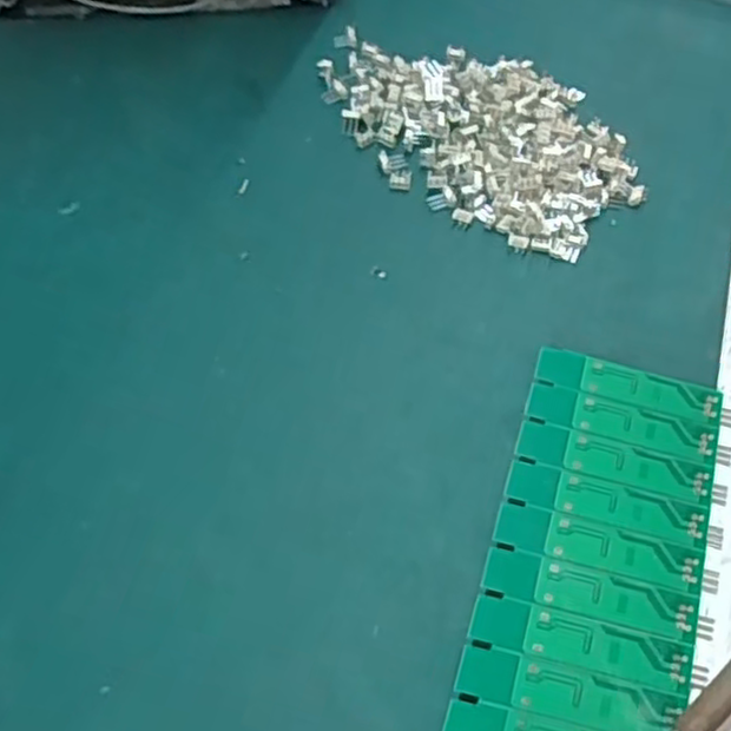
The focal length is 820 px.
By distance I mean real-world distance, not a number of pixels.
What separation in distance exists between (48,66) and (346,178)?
0.457 ft

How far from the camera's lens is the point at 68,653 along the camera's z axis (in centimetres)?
24.6

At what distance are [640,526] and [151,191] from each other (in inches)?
8.77

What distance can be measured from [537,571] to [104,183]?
0.733 feet

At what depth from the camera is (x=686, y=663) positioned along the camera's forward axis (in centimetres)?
21.3

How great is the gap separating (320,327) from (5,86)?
183 mm

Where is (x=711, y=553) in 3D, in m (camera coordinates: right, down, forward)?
(0.105, 0.057, 0.232)

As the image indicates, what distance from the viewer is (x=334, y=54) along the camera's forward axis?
1.196 feet

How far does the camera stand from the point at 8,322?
0.311 m

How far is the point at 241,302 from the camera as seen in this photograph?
0.301 meters

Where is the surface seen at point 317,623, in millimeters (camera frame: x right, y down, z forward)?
(-11, 72, 240)

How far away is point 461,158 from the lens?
31.9cm

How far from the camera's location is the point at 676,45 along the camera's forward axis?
34.8cm

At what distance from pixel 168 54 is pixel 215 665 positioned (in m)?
0.258

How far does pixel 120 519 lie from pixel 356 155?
0.537ft

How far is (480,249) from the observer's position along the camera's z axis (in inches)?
11.97

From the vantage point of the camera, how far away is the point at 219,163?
0.340 meters

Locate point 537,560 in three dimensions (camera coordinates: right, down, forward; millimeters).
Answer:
(50, 56, 231)
